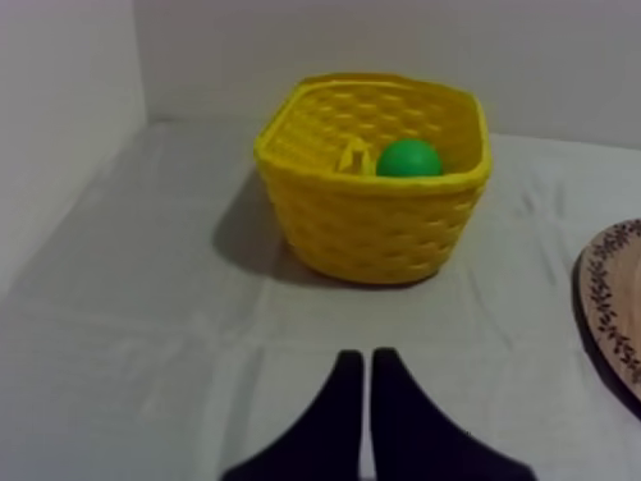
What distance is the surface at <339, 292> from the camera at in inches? 16.6
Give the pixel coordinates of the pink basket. not found
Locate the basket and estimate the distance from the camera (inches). <367, 230>, 14.7 in
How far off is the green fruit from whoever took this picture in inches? 18.7
